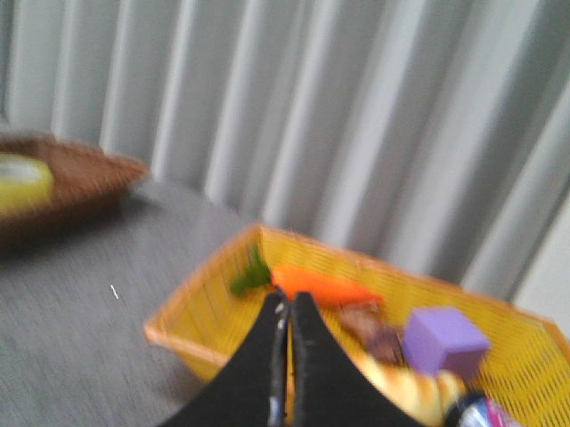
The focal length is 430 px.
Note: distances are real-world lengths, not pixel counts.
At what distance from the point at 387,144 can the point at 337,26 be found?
8.02 inches

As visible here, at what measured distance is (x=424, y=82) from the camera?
26.98 inches

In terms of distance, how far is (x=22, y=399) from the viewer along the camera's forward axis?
1.088 ft

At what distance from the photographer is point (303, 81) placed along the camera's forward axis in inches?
28.63

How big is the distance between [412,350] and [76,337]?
1.108 ft

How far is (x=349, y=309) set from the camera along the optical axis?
1.719ft

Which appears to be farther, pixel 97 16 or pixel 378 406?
pixel 97 16

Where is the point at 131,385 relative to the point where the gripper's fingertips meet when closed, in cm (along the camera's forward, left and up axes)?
(25.5, 13.4, -12.2)

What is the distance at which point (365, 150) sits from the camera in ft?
2.360

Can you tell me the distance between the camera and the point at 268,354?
81 millimetres

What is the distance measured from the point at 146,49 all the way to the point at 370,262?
601 millimetres

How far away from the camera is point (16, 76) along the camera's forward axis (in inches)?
37.77

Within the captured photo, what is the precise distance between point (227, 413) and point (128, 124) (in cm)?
91.4

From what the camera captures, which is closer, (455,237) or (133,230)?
(133,230)

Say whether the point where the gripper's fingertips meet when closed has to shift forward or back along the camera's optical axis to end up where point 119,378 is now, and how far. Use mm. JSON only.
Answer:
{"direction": "forward", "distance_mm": 259}

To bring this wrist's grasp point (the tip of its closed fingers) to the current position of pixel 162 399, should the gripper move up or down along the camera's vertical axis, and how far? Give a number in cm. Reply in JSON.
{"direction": "down", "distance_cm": 13.1}

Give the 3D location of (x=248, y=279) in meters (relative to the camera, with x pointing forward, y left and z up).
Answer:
(0.513, 0.048, -0.089)

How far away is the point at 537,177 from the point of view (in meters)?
0.641

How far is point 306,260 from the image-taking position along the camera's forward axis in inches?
23.01

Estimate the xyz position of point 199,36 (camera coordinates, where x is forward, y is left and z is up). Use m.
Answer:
(0.790, 0.161, 0.303)

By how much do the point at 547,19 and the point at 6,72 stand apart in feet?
3.563

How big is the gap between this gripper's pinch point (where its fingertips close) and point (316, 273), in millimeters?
437

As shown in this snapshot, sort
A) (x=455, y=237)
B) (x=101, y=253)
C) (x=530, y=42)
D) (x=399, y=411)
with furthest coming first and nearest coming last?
(x=455, y=237) → (x=530, y=42) → (x=101, y=253) → (x=399, y=411)

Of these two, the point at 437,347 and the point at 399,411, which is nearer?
the point at 399,411

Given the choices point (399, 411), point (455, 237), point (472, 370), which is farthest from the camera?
point (455, 237)

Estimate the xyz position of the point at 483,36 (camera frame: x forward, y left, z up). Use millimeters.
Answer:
(648, -287, 248)

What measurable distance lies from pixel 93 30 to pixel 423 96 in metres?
0.654
